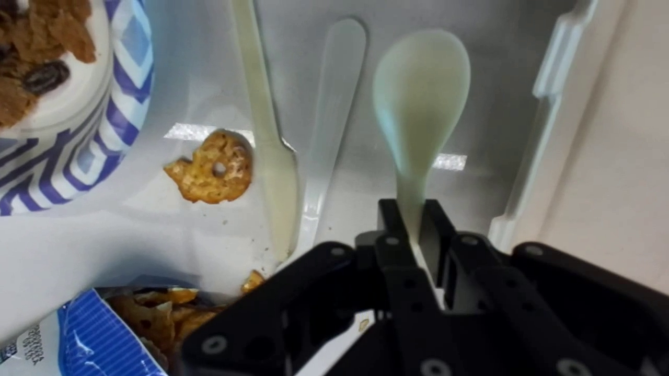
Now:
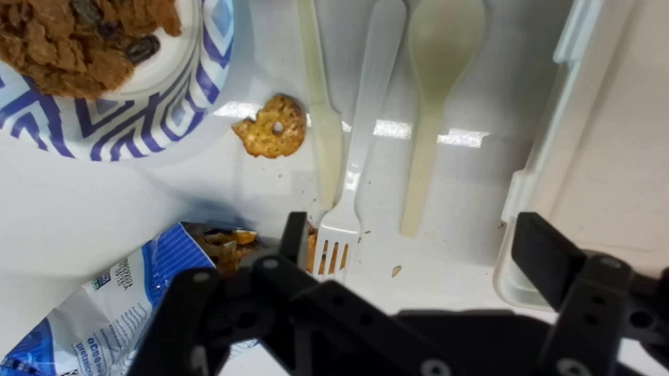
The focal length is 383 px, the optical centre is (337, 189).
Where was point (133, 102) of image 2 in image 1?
[36, 140]
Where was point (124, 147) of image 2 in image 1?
[17, 199]
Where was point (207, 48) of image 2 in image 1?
[119, 79]
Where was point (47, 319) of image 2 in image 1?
out of view
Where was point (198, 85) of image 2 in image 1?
[110, 123]
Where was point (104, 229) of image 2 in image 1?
[10, 290]
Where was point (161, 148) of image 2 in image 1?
[65, 199]
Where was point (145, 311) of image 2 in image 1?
out of view
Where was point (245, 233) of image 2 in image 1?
[184, 291]
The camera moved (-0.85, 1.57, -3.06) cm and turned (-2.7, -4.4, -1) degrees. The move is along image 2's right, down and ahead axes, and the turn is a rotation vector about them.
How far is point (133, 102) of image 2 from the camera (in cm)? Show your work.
In image 1: (36, 140)
Lens distortion: small
With the camera's turn undone = (36, 140) rotated by (2.7, 4.4, 1) degrees = (80, 120)
Shift in x = 80 − 133 = -53 px
Pixels from centre = 80 − 337 = -257 px
Depth = (focal length × move right − pixels from centre × move ahead) / shift = (383 × (-0.85) − (-257) × (-3.06)) / (-53) = (-325.55 − 786.42) / (-53) = -1111.97 / (-53) = 21.0 cm
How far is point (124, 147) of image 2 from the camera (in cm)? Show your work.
In image 1: (17, 199)
Lens distortion: small
With the camera's turn undone = (17, 199) rotated by (2.7, 4.4, 1) degrees = (64, 176)
Shift in x = 64 − 124 = -60 px
Pixels from centre = 64 − 337 = -273 px
Depth = (focal length × move right − pixels from centre × move ahead) / shift = (383 × (-0.85) − (-273) × (-3.06)) / (-60) = (-325.55 − 835.38) / (-60) = -1160.93 / (-60) = 19.3 cm
